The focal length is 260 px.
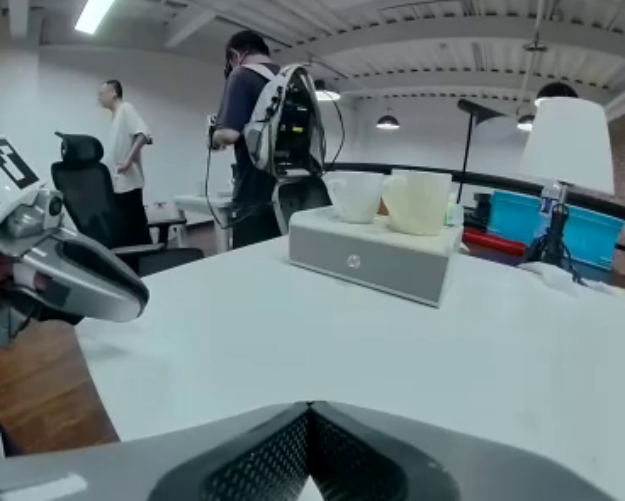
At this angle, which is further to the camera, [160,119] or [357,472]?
[160,119]

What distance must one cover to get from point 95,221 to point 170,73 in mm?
3262

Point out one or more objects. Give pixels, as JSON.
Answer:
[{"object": "lamp", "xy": [564, 148]}, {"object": "person", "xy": [245, 101]}]

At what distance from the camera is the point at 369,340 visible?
237 mm

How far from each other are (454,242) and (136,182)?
234.1 centimetres

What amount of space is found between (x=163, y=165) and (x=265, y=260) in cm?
367.6

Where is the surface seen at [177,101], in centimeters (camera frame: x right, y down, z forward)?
(-191.1, -218.8, 321.9)

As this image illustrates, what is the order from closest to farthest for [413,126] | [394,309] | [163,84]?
[394,309] < [163,84] < [413,126]

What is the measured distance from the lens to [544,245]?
471 millimetres

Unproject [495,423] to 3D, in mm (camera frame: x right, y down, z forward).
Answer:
(133, 121, 137)

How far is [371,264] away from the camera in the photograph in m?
0.336

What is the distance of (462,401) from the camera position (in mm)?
160

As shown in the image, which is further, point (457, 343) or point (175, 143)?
point (175, 143)

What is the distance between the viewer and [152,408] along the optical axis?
14.5cm

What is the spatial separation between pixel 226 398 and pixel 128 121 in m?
2.389

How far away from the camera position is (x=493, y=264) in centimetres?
46.3

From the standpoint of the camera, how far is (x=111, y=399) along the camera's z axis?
14.4cm

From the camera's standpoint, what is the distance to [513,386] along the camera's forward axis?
0.169 meters
